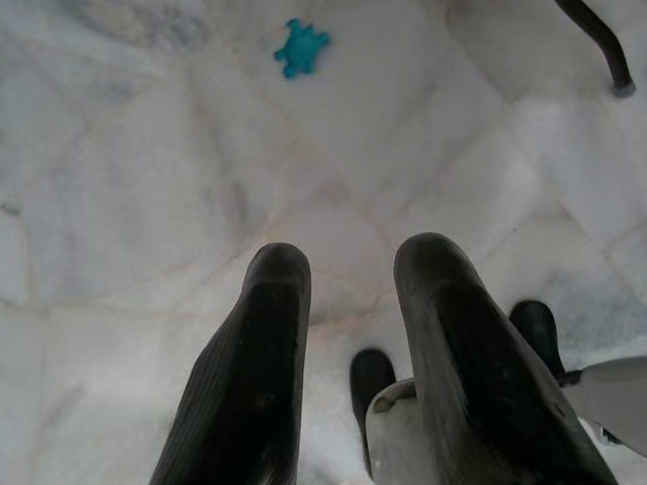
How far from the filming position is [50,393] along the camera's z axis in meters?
0.647

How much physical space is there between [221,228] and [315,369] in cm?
26.5

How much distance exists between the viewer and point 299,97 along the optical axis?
26.07 inches

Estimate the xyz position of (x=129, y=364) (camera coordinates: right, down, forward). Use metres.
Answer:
(-0.313, 0.193, 0.647)

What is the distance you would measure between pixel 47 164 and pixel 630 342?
3.189 ft

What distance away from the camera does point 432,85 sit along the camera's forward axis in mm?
664

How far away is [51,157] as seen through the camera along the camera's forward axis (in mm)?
665

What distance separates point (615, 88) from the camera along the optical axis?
26.31 inches

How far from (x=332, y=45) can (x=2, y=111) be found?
21.58 inches

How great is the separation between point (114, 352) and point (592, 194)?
0.802 meters

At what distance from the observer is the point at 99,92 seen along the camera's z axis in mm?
668

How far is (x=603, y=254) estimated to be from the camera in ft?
2.138

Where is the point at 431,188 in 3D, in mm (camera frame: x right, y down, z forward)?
(163, -85, 653)

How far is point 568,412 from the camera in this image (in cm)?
6.9

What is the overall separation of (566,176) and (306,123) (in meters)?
0.425

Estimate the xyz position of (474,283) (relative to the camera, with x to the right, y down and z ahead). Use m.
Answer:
(0.029, 0.008, 0.081)

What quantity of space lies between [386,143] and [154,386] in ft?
1.740

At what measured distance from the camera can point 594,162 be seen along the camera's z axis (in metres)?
0.662
